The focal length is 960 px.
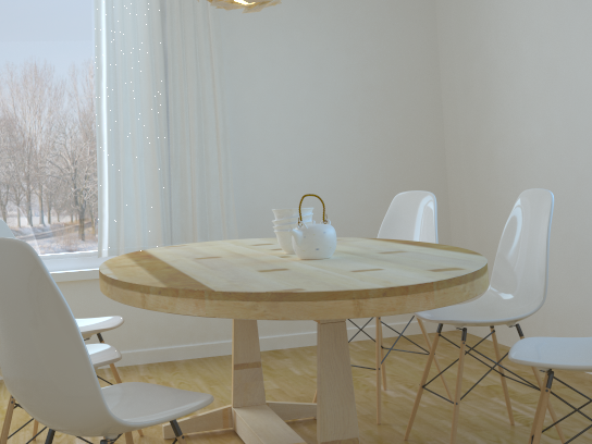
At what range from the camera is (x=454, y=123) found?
5.84 meters

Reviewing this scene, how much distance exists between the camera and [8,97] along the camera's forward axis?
5.42 meters

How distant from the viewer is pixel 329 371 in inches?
109

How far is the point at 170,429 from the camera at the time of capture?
3.95 meters

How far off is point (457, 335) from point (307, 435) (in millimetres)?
2191

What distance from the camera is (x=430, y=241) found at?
14.0 ft

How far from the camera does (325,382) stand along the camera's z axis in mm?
2765

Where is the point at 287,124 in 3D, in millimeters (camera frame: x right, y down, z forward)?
(-49, -581, 5740)

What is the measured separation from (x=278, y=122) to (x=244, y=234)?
27.1 inches

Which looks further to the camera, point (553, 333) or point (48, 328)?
point (553, 333)

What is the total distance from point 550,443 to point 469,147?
7.98 ft

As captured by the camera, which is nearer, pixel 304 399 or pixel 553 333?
pixel 304 399

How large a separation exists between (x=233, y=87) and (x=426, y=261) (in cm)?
302

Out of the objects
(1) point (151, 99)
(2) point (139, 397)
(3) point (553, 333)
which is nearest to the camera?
(2) point (139, 397)

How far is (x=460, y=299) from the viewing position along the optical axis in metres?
2.47

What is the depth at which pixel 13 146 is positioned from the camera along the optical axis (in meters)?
5.44

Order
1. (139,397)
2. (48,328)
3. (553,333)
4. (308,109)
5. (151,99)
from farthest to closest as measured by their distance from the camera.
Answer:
1. (308,109)
2. (151,99)
3. (553,333)
4. (139,397)
5. (48,328)

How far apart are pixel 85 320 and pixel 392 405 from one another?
134cm

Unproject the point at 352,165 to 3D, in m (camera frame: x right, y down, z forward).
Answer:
(0.34, -0.34, 5.85)

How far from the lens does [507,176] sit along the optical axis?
5.23 m

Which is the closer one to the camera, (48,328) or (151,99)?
(48,328)

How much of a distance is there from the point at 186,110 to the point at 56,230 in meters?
0.99

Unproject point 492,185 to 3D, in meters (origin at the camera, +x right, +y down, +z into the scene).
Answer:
(1.11, -0.20, 5.42)
